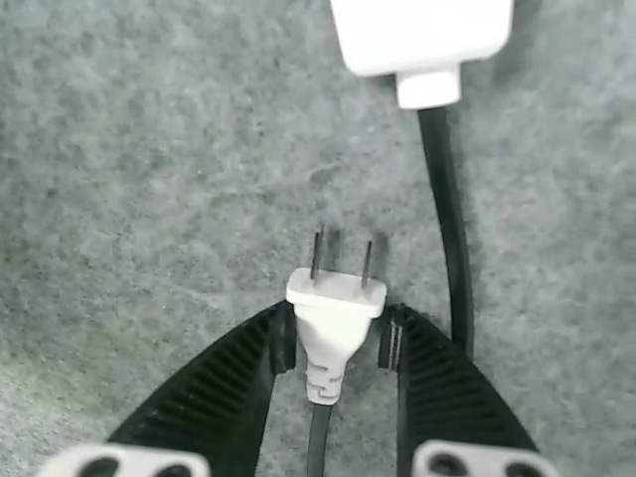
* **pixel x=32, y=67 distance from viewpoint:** 11 cm.
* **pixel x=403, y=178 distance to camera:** 10 cm.
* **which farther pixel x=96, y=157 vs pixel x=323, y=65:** Pixel x=96, y=157.
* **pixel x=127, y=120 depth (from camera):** 11 cm.
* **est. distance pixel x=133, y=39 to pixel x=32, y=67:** 3 cm.
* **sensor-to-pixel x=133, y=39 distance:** 10 cm.
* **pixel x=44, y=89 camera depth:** 11 cm.
